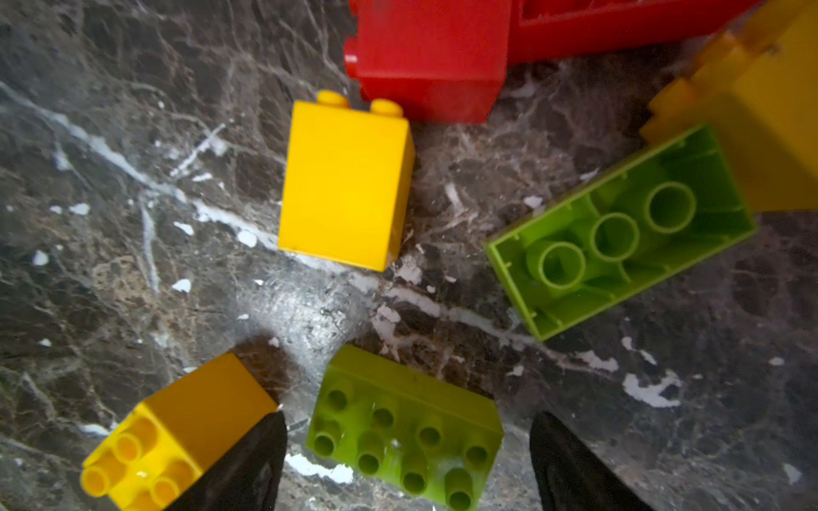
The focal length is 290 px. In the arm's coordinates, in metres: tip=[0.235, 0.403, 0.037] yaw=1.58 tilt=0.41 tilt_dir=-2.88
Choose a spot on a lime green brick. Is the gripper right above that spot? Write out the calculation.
Lime green brick: pixel (404, 433)
Where the gripper would land: (407, 424)
Error right in the picture ≈ -0.001 m
Error up in the picture ≈ -0.003 m
Picture right, in the arm's axes = (cos(yaw), sin(yaw)) = (cos(1.58), sin(1.58)) = (-0.009, 1.000)
Picture up, in the arm's axes = (-sin(yaw), cos(yaw)) = (-1.000, -0.009)
Move = error right · picture right + error up · picture up = -0.001 · (-0.009, 1.000) + (-0.003) · (-1.000, -0.009) = (0.003, -0.001) m
New position = tip + move = (0.235, 0.403) + (0.003, -0.001) = (0.238, 0.402) m
Length of the move = √(0.003² + (-0.001)²) = 0.003 m
Lined up (within 0.02 m)? 0.003 < 0.02, so yes
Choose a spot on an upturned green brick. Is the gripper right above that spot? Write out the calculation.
Upturned green brick: pixel (619, 230)
Where the gripper would land: (407, 424)
Error right in the picture ≈ 0.064 m
Error up in the picture ≈ 0.061 m
Picture right, in the arm's axes = (cos(yaw), sin(yaw)) = (cos(1.58), sin(1.58)) = (-0.009, 1.000)
Picture up, in the arm's axes = (-sin(yaw), cos(yaw)) = (-1.000, -0.009)
Move = error right · picture right + error up · picture up = 0.064 · (-0.009, 1.000) + 0.061 · (-1.000, -0.009) = (-0.062, 0.063) m
New position = tip + move = (0.235, 0.403) + (-0.062, 0.063) = (0.173, 0.466) m
Length of the move = √((-0.062)² + 0.063²) = 0.088 m
Lined up (within 0.02 m)? 0.088 ≥ 0.02, so no
